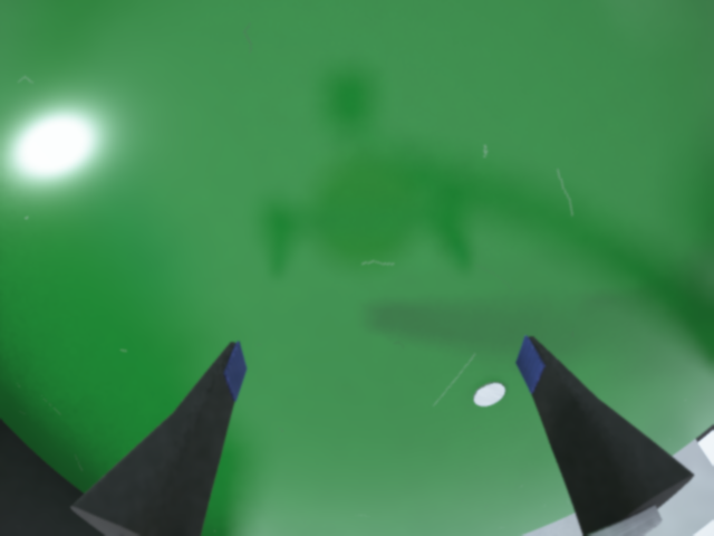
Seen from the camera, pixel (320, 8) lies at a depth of 0.09 m.
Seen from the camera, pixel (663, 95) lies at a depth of 0.10 m.
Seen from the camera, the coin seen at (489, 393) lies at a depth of 0.17 m.
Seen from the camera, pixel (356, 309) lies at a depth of 0.15 m.
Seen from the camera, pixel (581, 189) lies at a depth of 0.12 m.
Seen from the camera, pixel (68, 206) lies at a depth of 0.12 m.
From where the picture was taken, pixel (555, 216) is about 0.13 m away.
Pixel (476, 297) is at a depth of 0.15 m.
